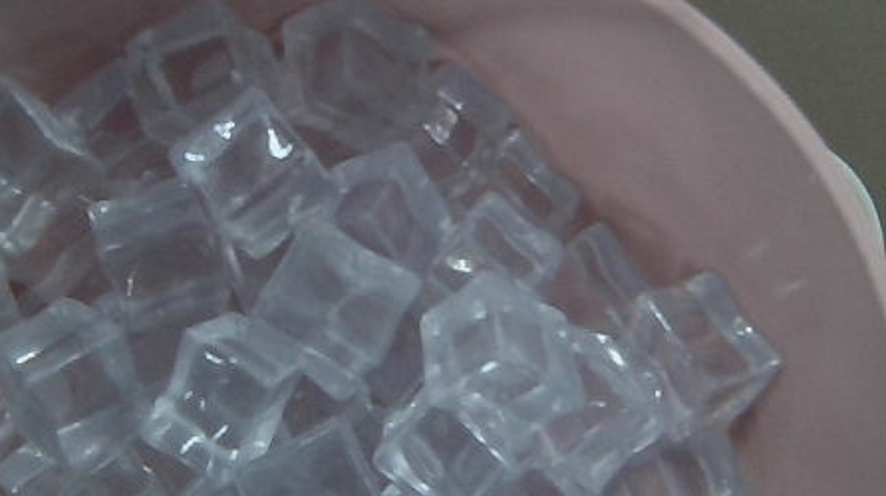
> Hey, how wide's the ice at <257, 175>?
0.9 inches
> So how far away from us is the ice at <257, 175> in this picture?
6.9 inches
